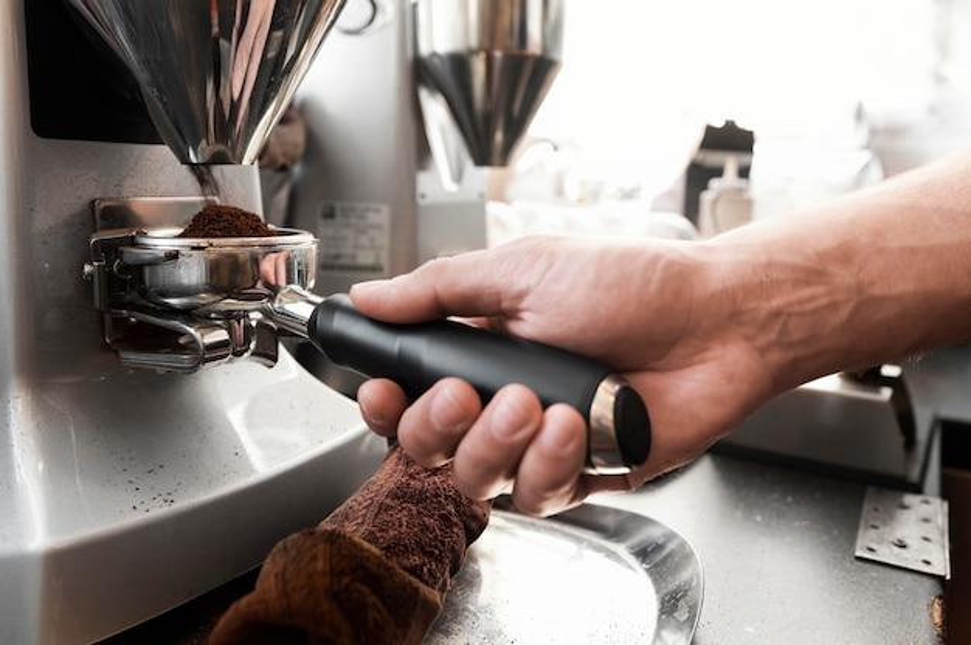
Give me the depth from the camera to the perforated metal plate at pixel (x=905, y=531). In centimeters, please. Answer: About 87.9 cm
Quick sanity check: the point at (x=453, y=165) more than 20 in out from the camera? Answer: Yes
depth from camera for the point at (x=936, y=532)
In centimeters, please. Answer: About 87.2 cm
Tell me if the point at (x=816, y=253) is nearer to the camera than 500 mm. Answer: No
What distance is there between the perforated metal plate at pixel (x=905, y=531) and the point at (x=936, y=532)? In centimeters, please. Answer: About 2.1 cm
